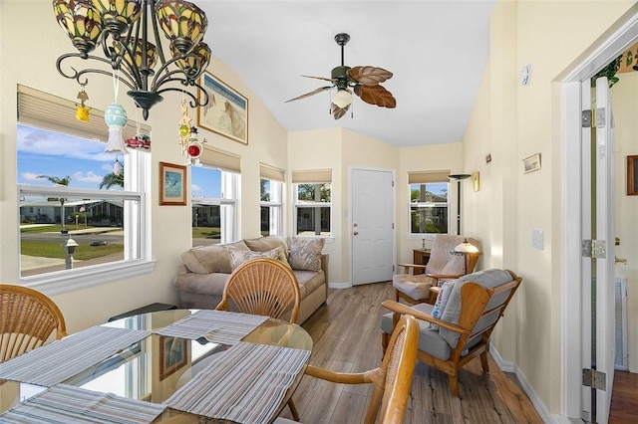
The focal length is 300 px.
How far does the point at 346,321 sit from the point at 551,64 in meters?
2.91

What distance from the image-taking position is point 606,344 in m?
1.64

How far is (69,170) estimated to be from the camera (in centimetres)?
215

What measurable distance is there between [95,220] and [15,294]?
1151 mm

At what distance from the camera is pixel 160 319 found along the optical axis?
151cm

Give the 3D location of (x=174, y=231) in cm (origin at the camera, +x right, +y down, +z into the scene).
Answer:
(-143, 19, 297)

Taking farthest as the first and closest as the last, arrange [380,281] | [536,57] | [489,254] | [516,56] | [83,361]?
[380,281] → [489,254] → [516,56] → [536,57] → [83,361]

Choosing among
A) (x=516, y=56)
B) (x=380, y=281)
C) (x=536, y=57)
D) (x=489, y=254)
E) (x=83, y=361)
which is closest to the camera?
(x=83, y=361)

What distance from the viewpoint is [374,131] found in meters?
5.04

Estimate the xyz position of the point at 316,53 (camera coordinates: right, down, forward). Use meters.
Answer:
(-0.03, -1.69, 3.19)

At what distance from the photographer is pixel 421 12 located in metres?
2.53

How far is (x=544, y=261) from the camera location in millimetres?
1882

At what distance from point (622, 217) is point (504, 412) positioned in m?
1.70

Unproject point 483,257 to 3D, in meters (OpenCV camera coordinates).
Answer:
(1.86, 0.51, 3.38)

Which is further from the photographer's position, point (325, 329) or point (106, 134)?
point (325, 329)

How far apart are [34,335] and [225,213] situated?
8.59 feet

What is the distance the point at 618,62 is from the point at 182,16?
7.14 feet

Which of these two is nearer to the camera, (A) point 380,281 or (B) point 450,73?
(B) point 450,73

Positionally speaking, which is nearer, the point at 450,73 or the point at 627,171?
the point at 627,171

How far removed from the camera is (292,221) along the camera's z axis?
5227mm

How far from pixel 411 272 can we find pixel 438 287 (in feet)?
3.46

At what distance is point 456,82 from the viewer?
3.60 meters

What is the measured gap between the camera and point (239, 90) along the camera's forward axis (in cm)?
393
